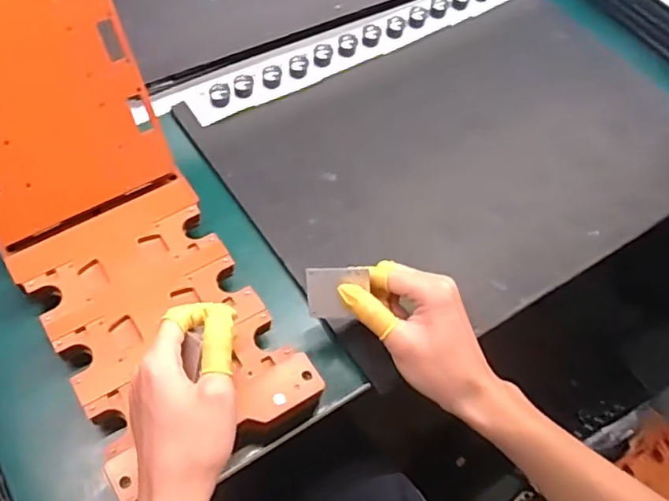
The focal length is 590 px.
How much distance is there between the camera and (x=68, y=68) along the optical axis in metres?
0.443

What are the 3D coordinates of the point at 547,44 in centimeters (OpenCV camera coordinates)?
(22.3, -22.0, 68.6)

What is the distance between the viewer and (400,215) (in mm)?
565

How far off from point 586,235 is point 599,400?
0.566 metres

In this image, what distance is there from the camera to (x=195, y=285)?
47.2 centimetres

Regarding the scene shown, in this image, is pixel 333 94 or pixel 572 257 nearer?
pixel 572 257

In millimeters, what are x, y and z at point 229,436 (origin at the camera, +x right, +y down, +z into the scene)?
(-65, 113, 344)

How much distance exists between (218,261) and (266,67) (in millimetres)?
249

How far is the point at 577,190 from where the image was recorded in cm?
63.6

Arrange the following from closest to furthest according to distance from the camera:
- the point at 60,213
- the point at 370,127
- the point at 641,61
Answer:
the point at 60,213 < the point at 370,127 < the point at 641,61

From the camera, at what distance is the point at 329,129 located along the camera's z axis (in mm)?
608

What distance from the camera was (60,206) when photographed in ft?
1.523

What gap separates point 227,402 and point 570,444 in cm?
25.5

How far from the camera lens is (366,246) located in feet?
1.786

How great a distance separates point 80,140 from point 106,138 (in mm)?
21

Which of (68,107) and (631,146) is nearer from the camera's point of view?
(68,107)

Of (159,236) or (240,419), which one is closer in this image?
(240,419)

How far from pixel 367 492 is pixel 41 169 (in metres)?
0.425

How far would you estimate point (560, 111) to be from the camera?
658 mm

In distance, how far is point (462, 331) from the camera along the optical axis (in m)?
0.438

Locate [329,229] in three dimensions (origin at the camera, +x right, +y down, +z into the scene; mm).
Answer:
(-8, -18, 549)

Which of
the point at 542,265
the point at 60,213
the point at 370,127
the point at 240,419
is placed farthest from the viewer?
the point at 370,127

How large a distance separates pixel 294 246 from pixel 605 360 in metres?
0.746
